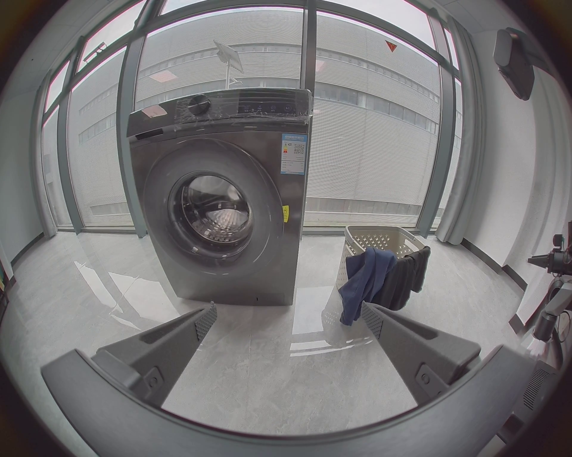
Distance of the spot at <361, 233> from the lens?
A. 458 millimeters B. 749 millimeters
B. 749 millimeters
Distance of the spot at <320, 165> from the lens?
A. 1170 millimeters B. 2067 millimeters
A. 1170 millimeters
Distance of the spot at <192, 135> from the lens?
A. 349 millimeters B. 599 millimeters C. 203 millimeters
A. 349 millimeters
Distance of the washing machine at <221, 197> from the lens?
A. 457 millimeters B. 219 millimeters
A. 457 millimeters
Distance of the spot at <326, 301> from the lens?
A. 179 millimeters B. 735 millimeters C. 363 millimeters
B. 735 millimeters
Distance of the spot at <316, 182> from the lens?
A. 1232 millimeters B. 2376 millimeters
A. 1232 millimeters
